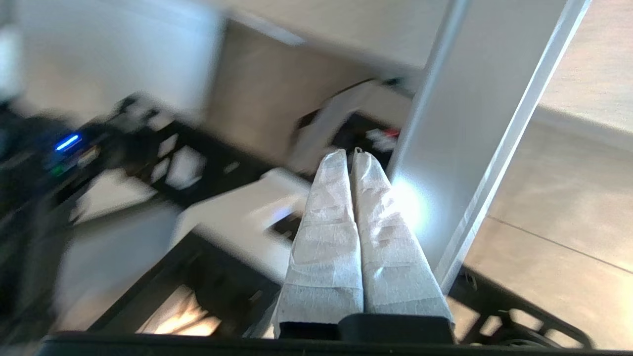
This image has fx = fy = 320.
The surface at (606, 19) has a depth from the camera of 29.0 centimetres.
In camera coordinates, the surface at (587, 88) has a depth of 30.7 centimetres.
Measured point to point, the surface at (608, 114) and the surface at (334, 15) are 29.8 centimetres apart.
Looking through the camera, the surface at (327, 27) is about 37.2 centimetres away.
The estimated depth of the surface at (411, 43) from the camera is 34.7 centimetres.
The segment joining the surface at (606, 19) and the surface at (327, 27) has a length of 26.8 centimetres.
In camera coordinates, the surface at (608, 114) has a depth of 30.7 centimetres.
Measured from the camera, the surface at (602, 56) is 29.8 centimetres away.
